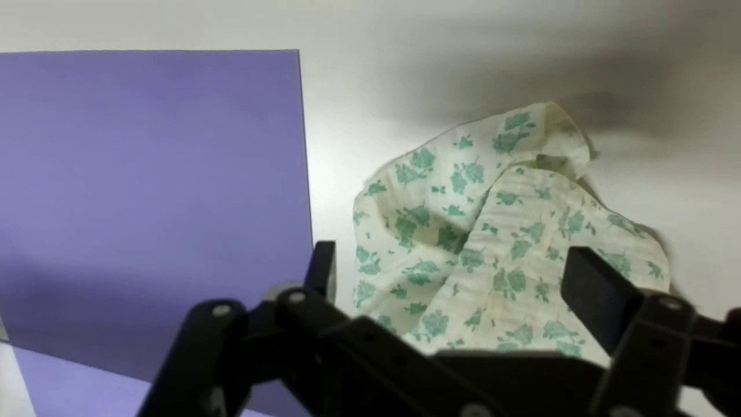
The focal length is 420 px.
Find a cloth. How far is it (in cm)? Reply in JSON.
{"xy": [474, 212], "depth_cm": 26.0}
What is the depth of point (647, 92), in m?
0.24
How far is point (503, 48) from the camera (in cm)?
24.0
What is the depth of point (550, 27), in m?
0.23
